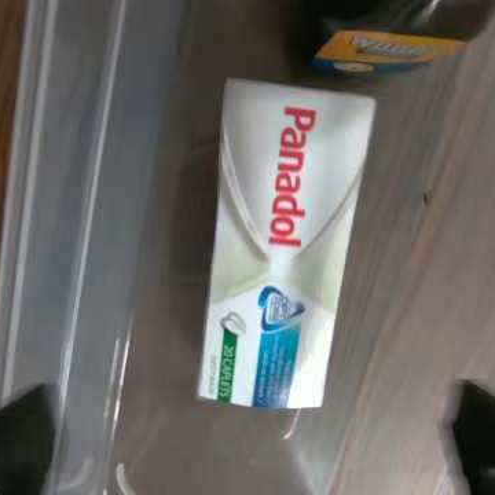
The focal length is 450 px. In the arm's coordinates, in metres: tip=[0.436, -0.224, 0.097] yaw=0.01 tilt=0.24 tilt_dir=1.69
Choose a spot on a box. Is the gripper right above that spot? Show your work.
Box: at (285, 248)
Where the gripper would land: (261, 297)
Error right in the image ≈ 0.008 m
Error up in the image ≈ 0.019 m
Image right, in the arm's axes = (cos(yaw), sin(yaw)) = (cos(0.01), sin(0.01)) = (1.000, 0.010)
Image up, in the arm's axes = (-sin(yaw), cos(yaw)) = (-0.010, 1.000)
Move = error right × image right + error up × image up = 0.008 × (1.000, 0.010) + 0.019 × (-0.010, 1.000) = (0.008, 0.019) m
New position = tip + move = (0.436, -0.224) + (0.008, 0.019) = (0.444, -0.205) m
Distance to move = √(0.008² + 0.019²) = 0.021 m
Lined up (within 0.02 m)? 0.021 ≥ 0.02, so no
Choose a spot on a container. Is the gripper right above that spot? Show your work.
Container: at (66, 206)
Where the gripper would land: (261, 297)
Error right in the image ≈ -0.084 m
Error up in the image ≈ 0.030 m
Image right, in the arm's axes = (cos(yaw), sin(yaw)) = (cos(0.01), sin(0.01)) = (1.000, 0.010)
Image up, in the arm's axes = (-sin(yaw), cos(yaw)) = (-0.010, 1.000)
Move = error right × image right + error up × image up = -0.084 × (1.000, 0.010) + 0.030 × (-0.010, 1.000) = (-0.084, 0.029) m
New position = tip + move = (0.436, -0.224) + (-0.084, 0.029) = (0.352, -0.195) m
Distance to move = √((-0.084)² + 0.029²) = 0.089 m
Lined up (within 0.02 m)? 0.089 ≥ 0.02, so no
